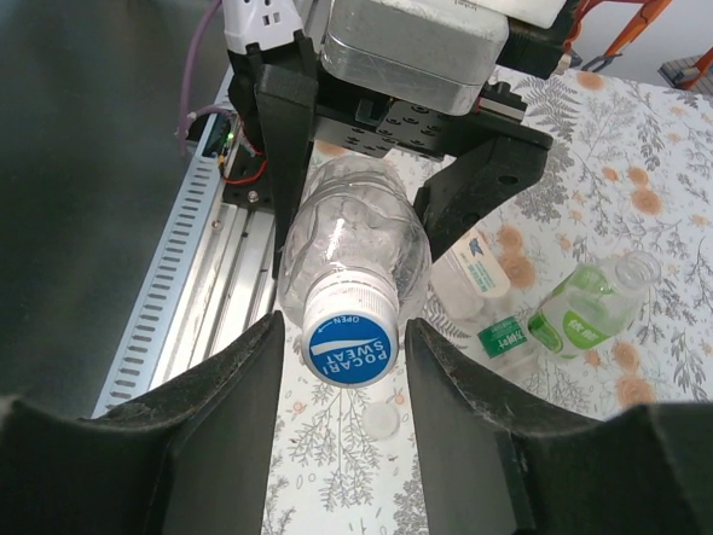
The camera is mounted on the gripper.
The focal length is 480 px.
Estimate how far from the lens the blue cap @ [349, 338] is.

~13.9 cm

Which is further off, the green-and-white label @ [503, 337] or point [471, 54]?

the green-and-white label @ [503, 337]

Depth to the small pale round cap @ [380, 422], please.

~44.3 cm

Tell which is farther away: point [595, 81] or point [268, 7].

point [595, 81]

